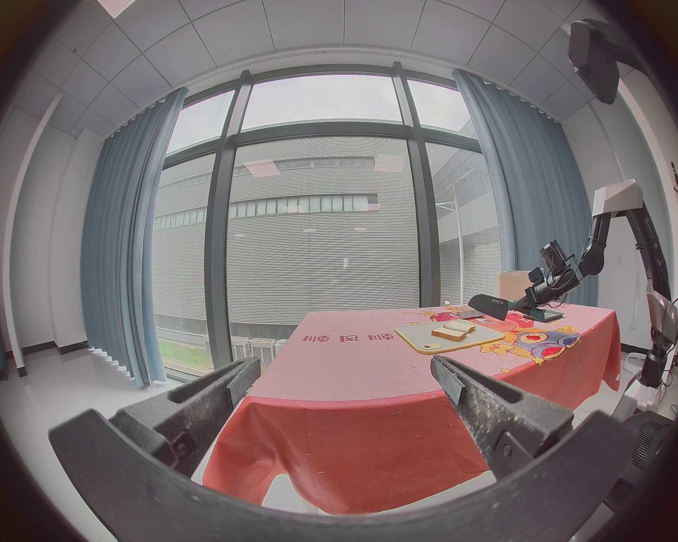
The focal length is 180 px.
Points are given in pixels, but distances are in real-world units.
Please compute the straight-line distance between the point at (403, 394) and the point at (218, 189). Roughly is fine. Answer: approx. 1432 millimeters
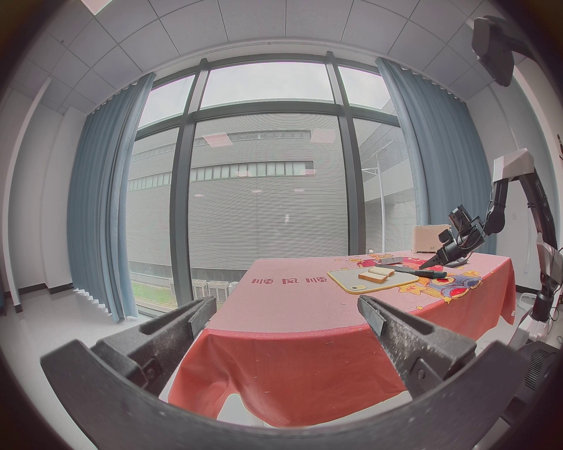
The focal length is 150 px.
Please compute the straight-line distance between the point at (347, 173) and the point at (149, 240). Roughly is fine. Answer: approx. 1825 millimeters
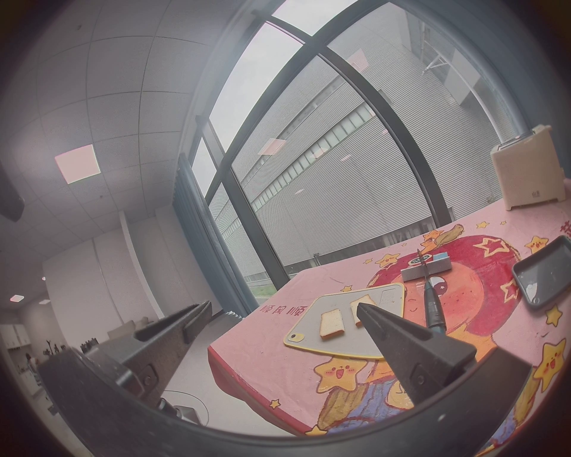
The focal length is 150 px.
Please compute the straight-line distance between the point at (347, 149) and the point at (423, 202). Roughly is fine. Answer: approx. 534 millimeters
